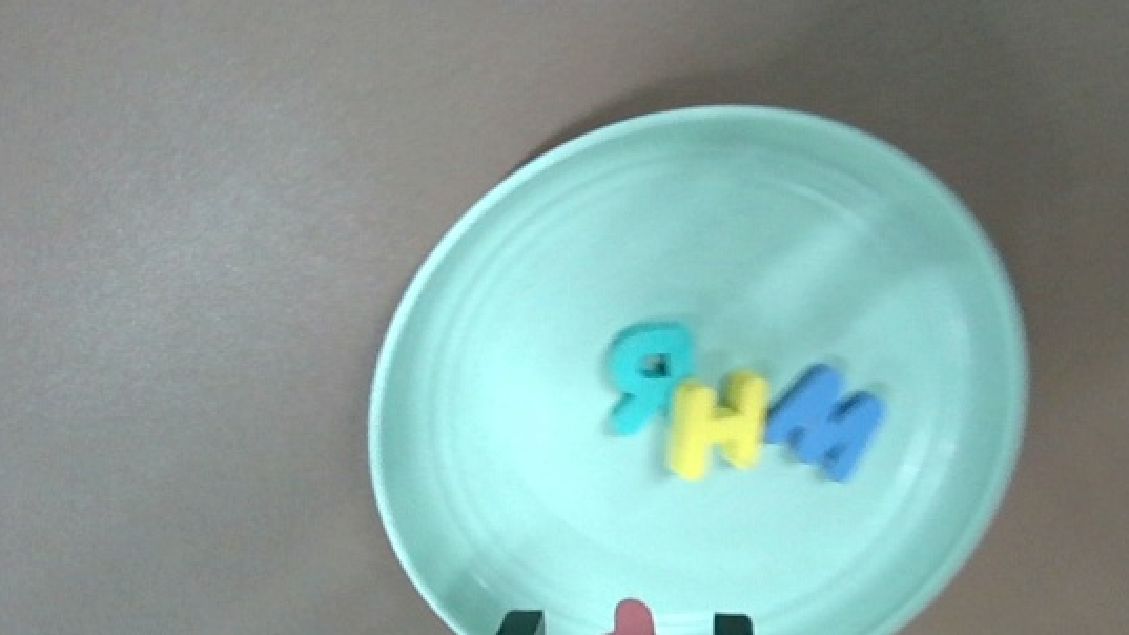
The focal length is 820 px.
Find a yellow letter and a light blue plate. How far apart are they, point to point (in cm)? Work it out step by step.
Yellow letter: at (701, 423), depth ≈ 24.8 cm
Light blue plate: at (776, 230), depth ≈ 24.2 cm
Offset in the image plane ≈ 6.2 cm
Depth offset = 24.8 - 24.2 = 0.6 cm
Total distance = √(offset in the image plane² + depth offset²) = √(6.2² + 0.6²) = 6.2 cm
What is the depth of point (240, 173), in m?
0.22
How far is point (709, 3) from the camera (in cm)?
22.2
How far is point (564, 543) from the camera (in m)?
0.27
